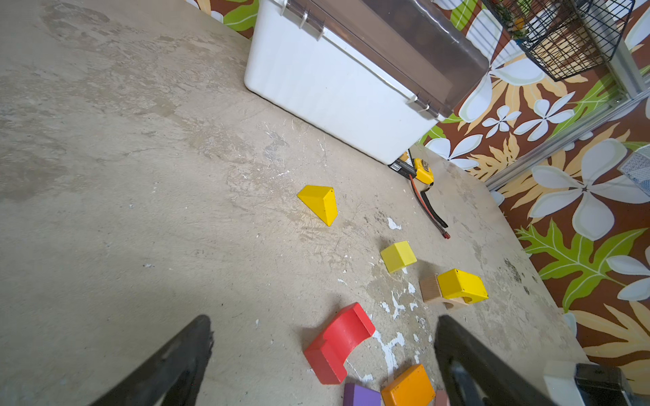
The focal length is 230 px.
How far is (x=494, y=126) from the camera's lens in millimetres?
679

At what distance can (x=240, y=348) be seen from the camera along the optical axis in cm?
18.1

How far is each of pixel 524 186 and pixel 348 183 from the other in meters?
0.753

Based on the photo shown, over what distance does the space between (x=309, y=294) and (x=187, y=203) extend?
0.485 ft

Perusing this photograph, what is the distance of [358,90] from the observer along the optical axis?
1.142ft

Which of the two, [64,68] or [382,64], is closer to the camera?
[64,68]

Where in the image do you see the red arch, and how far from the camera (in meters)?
(339, 342), 0.214 meters

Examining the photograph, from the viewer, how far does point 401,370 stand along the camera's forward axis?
0.812ft

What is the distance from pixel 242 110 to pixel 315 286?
25.2 cm

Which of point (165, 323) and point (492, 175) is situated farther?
point (492, 175)

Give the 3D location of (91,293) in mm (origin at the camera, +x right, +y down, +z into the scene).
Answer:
(-157, 59, 154)

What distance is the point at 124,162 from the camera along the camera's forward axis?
0.209 meters

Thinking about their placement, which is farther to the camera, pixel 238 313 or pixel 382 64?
pixel 382 64

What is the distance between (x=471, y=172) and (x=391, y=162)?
53.5 cm

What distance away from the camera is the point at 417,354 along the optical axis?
0.269 m

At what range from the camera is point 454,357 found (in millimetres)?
82

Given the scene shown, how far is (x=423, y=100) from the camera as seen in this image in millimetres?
352

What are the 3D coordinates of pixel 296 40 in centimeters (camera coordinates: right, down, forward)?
(-3.6, -19.8, 30.1)
